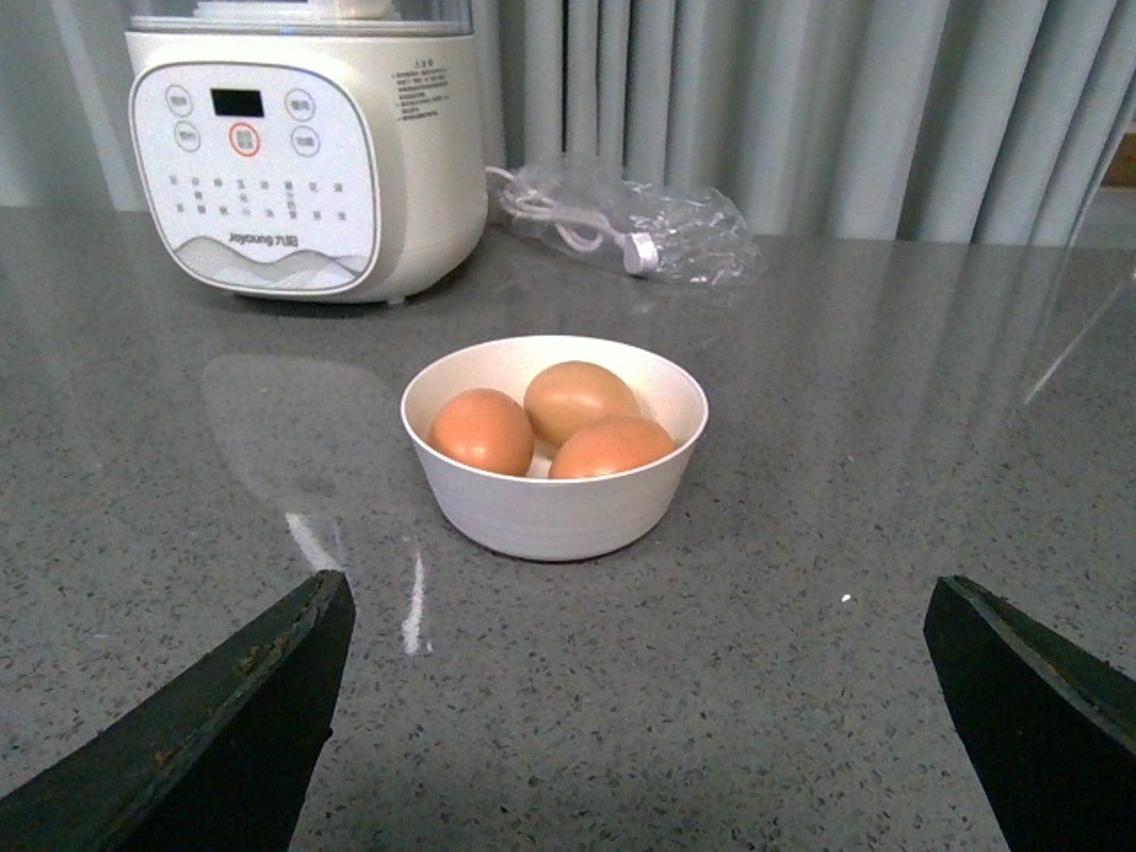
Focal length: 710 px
Measured from the camera, the brown egg near <483, 430> is 270 millimetres away.
Measured from the camera, the white rice cooker near <306, 134> is 400 millimetres away.
Measured from the camera, the white bowl near <529, 515> is 241 millimetres away.
Width-wise, the white bowl near <529, 515> comes in at 97 millimetres.
The distance from the brown egg near <483, 430> to the white rice cooker near <306, 134> is 244 millimetres.
